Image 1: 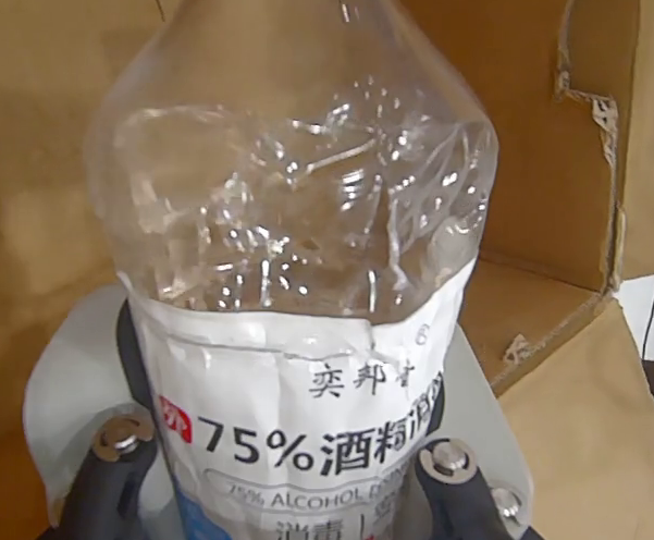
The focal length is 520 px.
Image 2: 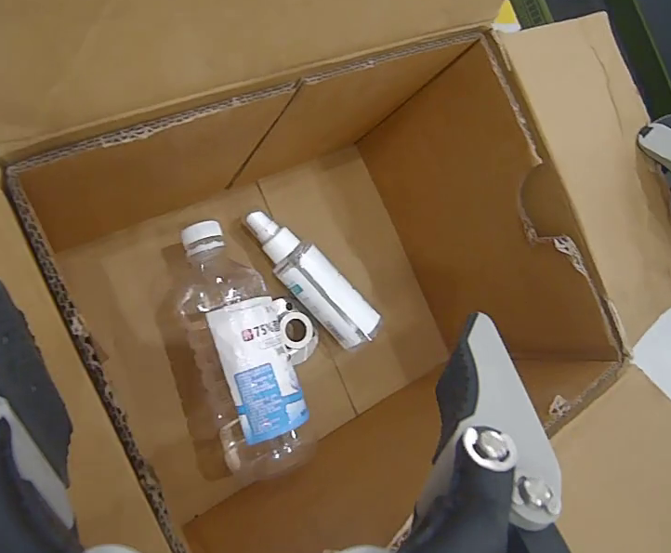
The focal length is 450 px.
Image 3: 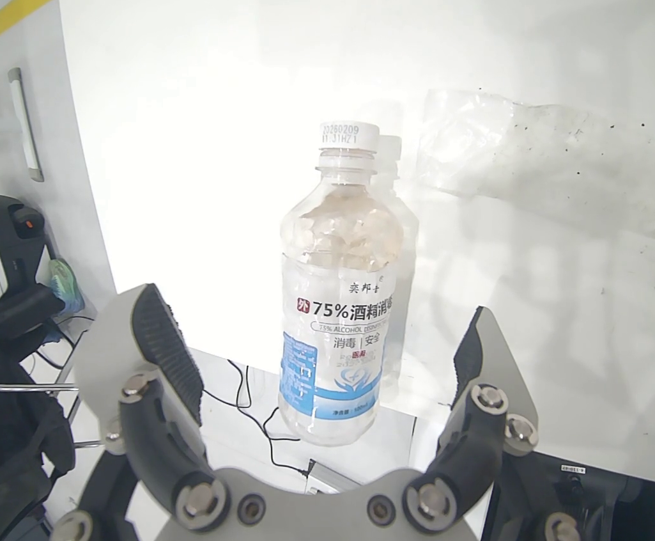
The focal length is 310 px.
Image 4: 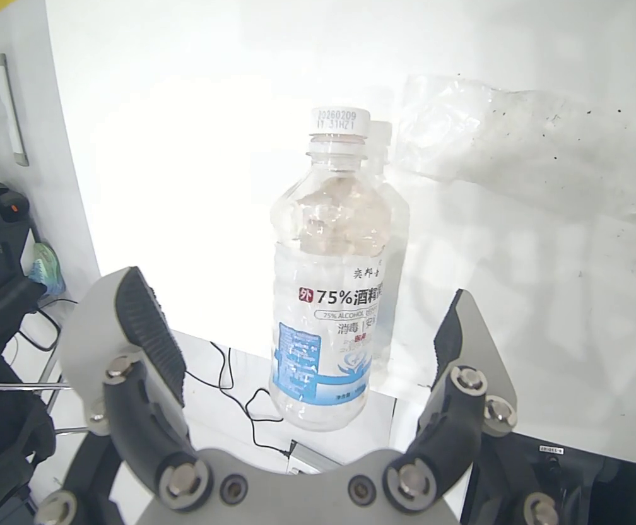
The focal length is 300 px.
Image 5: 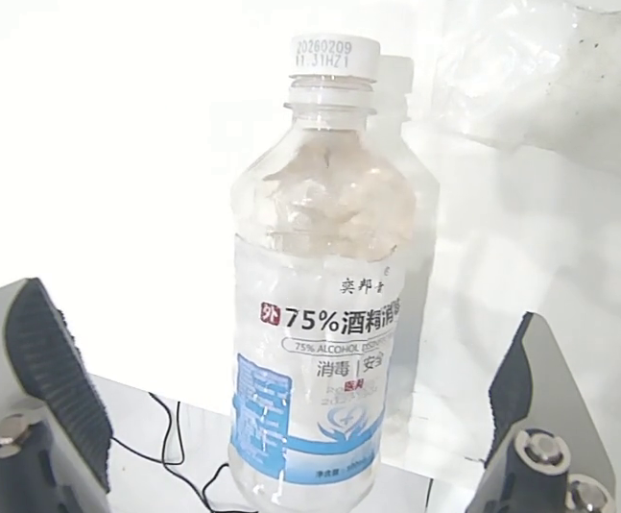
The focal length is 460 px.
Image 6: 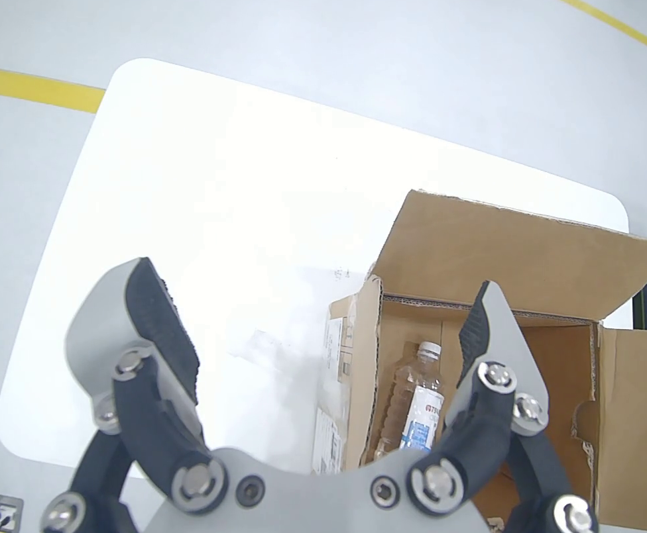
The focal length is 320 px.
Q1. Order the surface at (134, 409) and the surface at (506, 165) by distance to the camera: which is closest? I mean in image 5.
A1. That would be the surface at (506, 165).

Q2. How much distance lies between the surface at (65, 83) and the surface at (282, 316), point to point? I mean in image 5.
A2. The distance is about 191 millimetres.

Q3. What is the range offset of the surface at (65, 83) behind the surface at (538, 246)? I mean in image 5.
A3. Close to 66 millimetres.

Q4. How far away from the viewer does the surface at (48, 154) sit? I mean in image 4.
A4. 1228 millimetres, roughly.

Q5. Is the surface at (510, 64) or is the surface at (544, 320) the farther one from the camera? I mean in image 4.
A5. I think the surface at (544, 320).

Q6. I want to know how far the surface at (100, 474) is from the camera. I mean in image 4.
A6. Approximately 63 millimetres.

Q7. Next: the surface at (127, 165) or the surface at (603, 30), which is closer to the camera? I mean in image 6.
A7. The surface at (127, 165), by the look of it.

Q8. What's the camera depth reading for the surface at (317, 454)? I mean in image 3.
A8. Looks like 1118 millimetres.

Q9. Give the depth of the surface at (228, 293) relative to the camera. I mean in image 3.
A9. Estimated at 260 millimetres.

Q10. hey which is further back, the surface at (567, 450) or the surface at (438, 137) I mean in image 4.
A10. That's the surface at (567, 450).

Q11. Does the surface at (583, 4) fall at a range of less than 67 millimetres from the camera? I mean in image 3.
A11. no

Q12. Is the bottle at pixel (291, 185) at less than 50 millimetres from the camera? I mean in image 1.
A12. no

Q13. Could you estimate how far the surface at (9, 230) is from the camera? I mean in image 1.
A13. Looks like 223 millimetres.

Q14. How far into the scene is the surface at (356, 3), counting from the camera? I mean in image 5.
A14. 178 millimetres.

